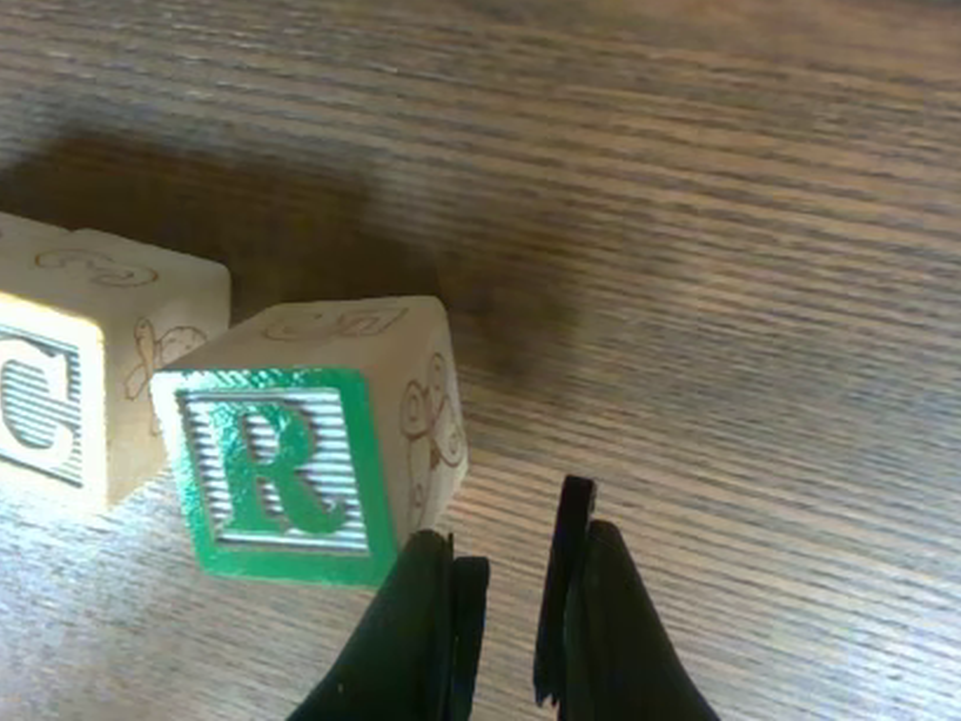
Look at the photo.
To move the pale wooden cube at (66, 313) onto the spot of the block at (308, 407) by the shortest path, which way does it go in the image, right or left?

right

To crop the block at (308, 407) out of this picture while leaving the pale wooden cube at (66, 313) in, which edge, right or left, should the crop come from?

right

